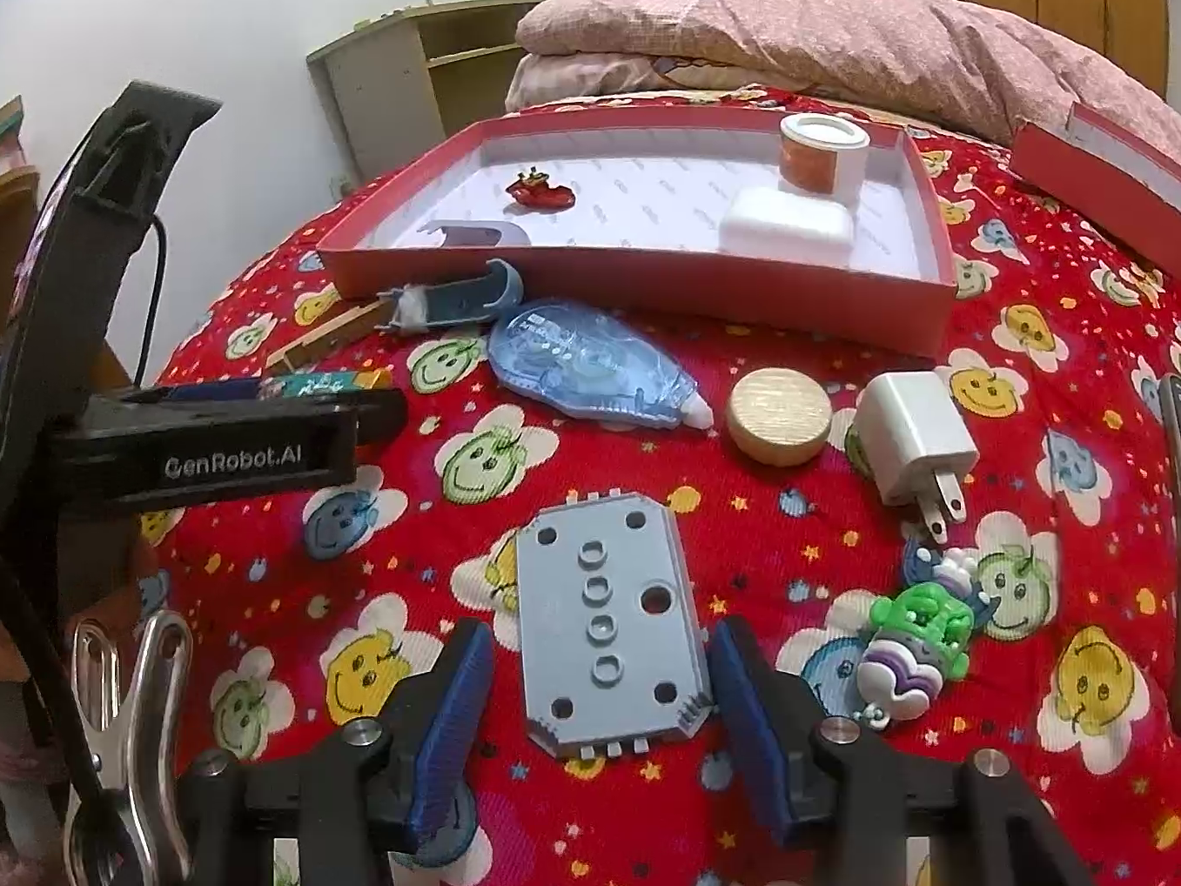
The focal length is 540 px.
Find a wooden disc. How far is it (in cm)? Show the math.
Location: (777, 414)
Edges: (725, 406), (829, 427)
Apparent size = √((829 − 725)² + (427 − 406)²) = 106 px
Actual size ≈ 3.0 cm
Depth = focal length × actual size / apparent size = 540 × 3.0 / 106 = 15.3 cm
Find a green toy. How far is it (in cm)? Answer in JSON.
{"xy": [922, 641], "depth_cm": 9.8}
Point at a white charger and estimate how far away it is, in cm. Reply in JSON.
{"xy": [916, 441], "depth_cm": 11.8}
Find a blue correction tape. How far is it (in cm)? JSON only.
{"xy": [594, 371], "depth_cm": 16.6}
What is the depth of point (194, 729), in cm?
12.6
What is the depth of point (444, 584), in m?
0.14
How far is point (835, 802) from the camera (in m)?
0.06
